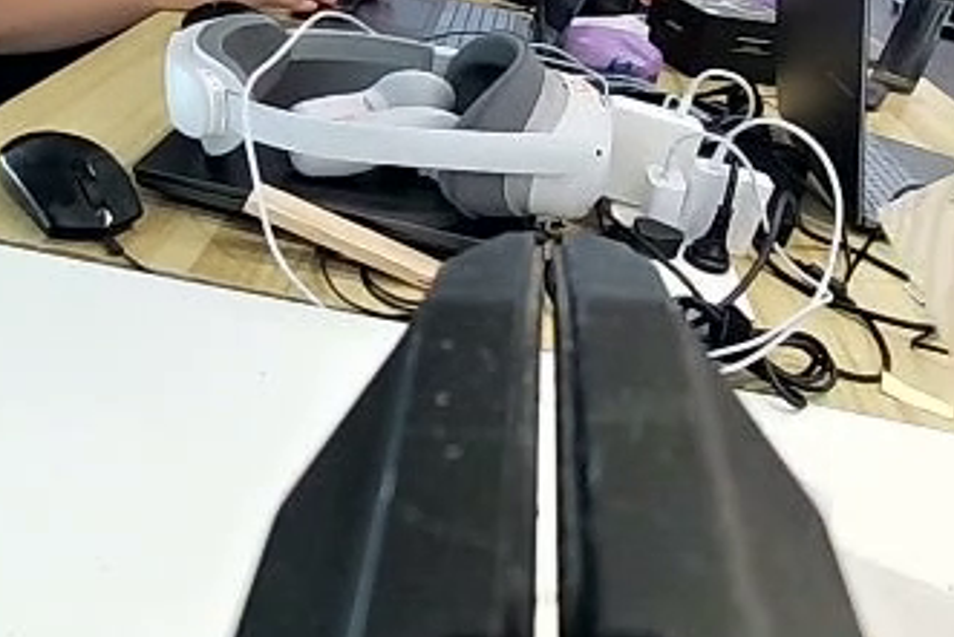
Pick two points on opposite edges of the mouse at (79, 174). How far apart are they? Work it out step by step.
Real size ≈ 6.3 cm
Edges: (31, 218), (106, 150)
Size in the image = √((106 - 31)² + (218 - 150)²) = 101 px
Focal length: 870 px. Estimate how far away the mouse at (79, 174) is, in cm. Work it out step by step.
Depth = focal length × real size / size in the image = 870 × 6.3 / 101 = 54.3 cm
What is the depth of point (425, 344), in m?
0.073
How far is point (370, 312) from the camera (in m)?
0.521
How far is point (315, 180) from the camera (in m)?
0.591
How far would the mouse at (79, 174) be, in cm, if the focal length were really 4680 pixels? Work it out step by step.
Depth = focal length × real size / size in the image = 4680 × 6.3 / 101 = 291.9 cm
